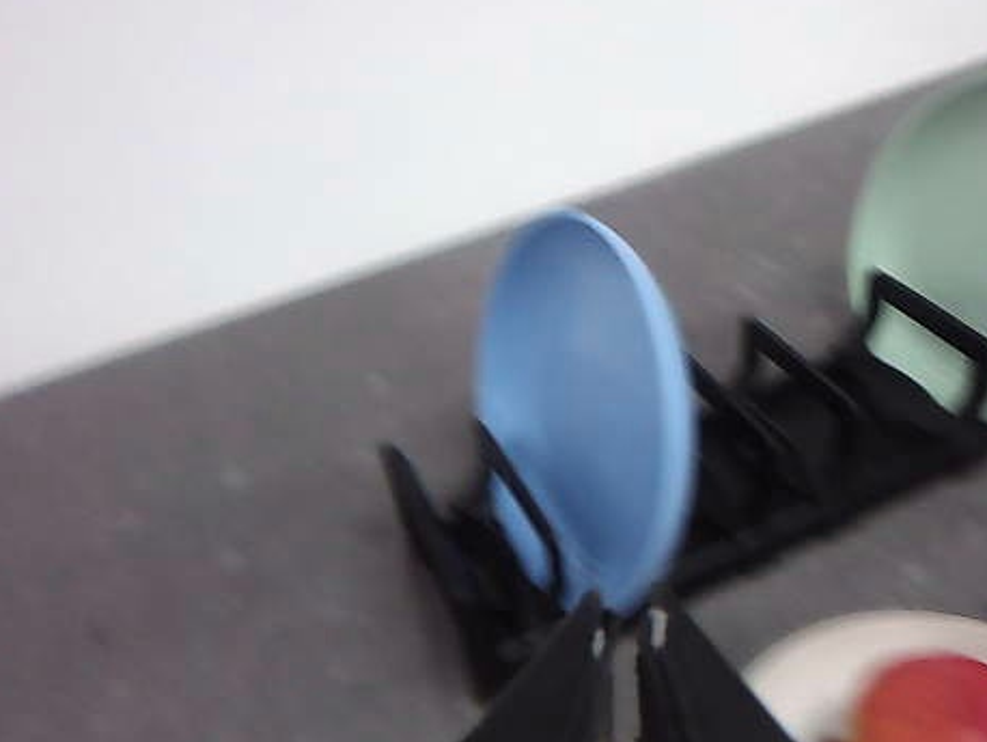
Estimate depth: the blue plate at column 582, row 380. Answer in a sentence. The depth is 20.2in.
